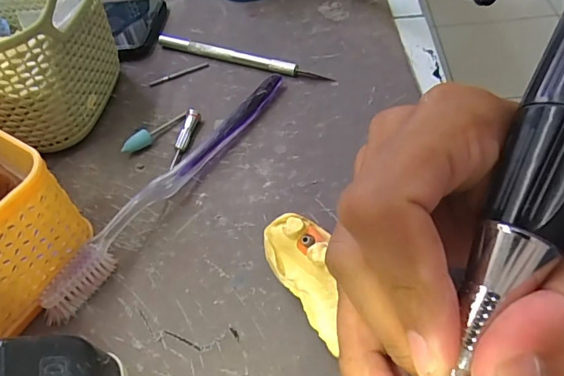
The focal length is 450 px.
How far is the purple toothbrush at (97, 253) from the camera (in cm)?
24.7
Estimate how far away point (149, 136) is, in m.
0.278
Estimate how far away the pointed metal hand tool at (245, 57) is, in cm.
31.7
